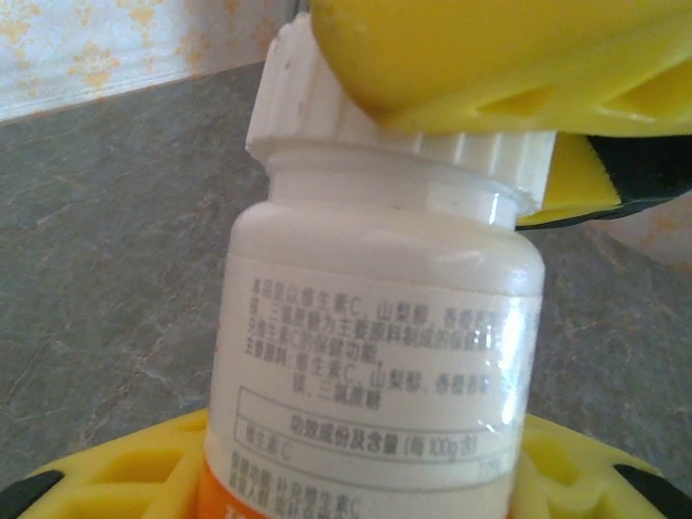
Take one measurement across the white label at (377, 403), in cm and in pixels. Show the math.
Physical size ≈ 4.4 cm
Opposite edges: (213, 381), (522, 423)
Apparent size = sqrt((522 - 213)^2 + (423 - 381)^2) = 312 px
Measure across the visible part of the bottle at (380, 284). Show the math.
Physical size ≈ 4.4 cm
Opposite edges: (227, 263), (539, 307)
Apparent size = sqrt((539 - 227)^2 + (307 - 263)^2) = 315 px
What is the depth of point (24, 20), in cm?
40.9
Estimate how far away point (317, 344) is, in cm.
5.1
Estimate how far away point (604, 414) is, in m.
0.346
